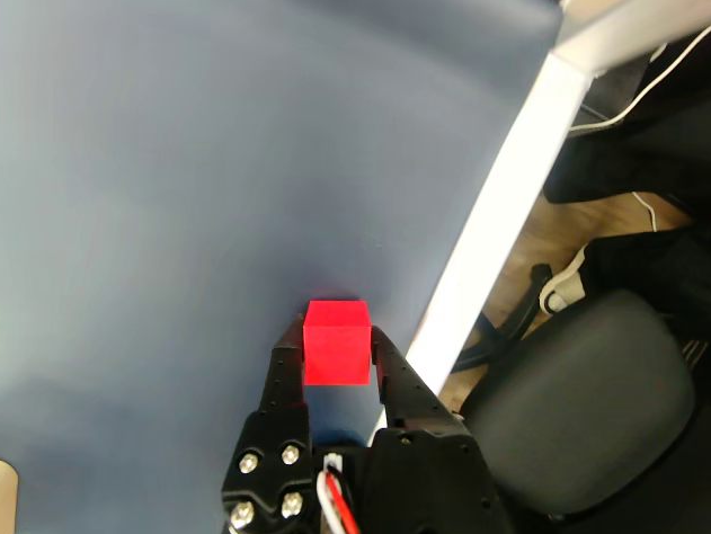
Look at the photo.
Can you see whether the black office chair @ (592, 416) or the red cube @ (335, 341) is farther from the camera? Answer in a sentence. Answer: I'd go with the black office chair.
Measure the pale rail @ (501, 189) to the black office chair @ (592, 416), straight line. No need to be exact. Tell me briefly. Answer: Close to 54 cm.
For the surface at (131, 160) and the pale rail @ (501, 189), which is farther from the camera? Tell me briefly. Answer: The pale rail @ (501, 189), by depth.
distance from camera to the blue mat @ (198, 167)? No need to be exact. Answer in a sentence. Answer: I'd say 15 cm.
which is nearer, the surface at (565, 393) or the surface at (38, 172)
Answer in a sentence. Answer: I'd say the surface at (38, 172).
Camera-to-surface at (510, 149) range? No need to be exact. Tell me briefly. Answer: Somewhere near 16 cm.
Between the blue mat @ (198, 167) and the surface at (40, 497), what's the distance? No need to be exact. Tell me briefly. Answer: About 22 cm.
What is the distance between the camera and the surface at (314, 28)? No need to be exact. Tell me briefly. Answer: Roughly 14 cm.
